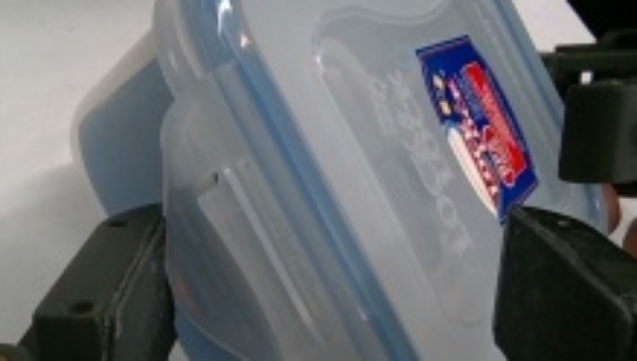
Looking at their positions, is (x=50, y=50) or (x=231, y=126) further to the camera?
(x=50, y=50)

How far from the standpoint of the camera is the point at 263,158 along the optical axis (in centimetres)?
8.1

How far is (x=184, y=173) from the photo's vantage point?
0.284ft

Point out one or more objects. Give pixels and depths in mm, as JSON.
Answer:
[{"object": "container", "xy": [341, 187], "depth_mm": 88}]

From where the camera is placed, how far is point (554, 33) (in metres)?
0.424

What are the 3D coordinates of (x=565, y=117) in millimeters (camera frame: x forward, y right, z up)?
(151, 56, 14)

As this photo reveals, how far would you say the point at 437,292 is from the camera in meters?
0.096

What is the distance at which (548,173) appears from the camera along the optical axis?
150 millimetres

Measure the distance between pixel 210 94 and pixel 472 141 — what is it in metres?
0.059

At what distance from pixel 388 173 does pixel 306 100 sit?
18 millimetres

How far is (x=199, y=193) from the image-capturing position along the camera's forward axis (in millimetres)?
86

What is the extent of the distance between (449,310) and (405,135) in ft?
0.094

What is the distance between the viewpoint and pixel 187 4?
0.081 m

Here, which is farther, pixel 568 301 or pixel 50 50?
pixel 50 50

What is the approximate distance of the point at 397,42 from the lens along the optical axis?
112 mm

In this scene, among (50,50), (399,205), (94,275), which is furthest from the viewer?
(50,50)

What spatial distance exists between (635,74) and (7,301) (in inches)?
8.08

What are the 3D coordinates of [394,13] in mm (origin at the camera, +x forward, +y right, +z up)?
(116, 13, 29)
